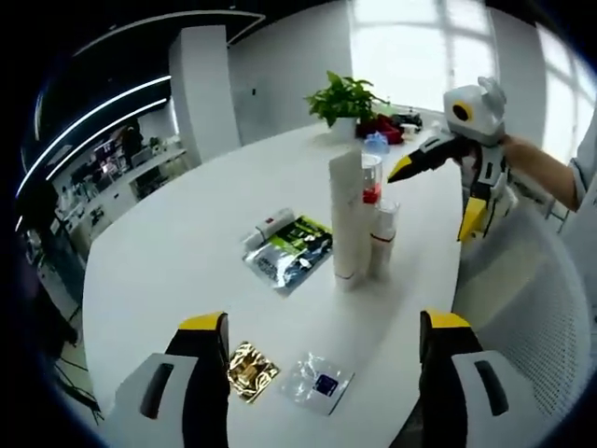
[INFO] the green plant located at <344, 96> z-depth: 80 centimeters
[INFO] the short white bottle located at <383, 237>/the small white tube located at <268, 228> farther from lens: the small white tube
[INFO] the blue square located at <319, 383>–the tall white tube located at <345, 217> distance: 18 centimeters
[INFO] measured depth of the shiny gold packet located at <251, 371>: 18 centimeters
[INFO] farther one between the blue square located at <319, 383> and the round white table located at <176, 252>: the round white table
